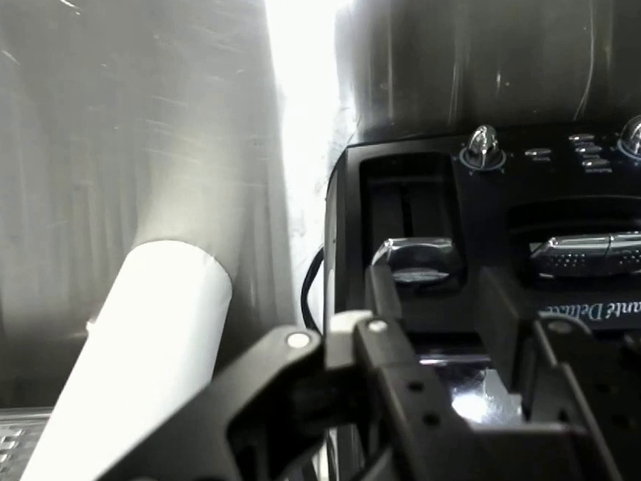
**The shiny lever at pixel (x=417, y=258) vs the surface at (x=49, y=357), which is nearer the lens? Tell me briefly.**
Should be the shiny lever at pixel (x=417, y=258).

